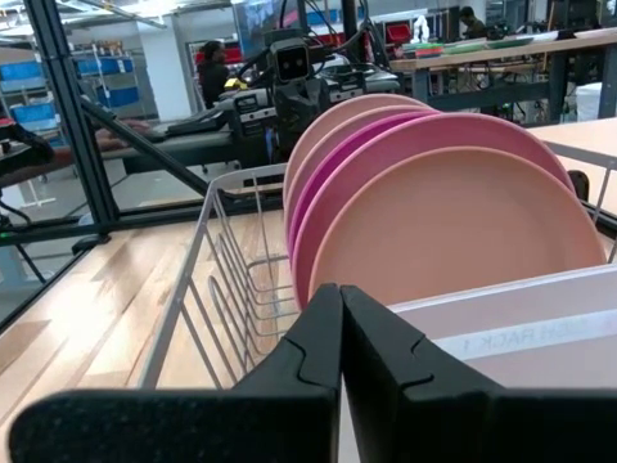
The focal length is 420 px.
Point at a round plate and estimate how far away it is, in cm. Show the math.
Position in the image: (464, 220)
Endpoints: (322, 244), (574, 196)
Apparent span = sqrt((574 - 322)^2 + (244 - 196)^2) = 257 px
Physical span: about 16.2 cm
Distance = focal length * physical span / apparent span = 420 * 16.2 / 257 = 26.5 cm
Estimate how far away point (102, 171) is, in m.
0.734
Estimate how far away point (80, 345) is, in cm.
44.1
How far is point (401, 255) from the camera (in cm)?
26.1
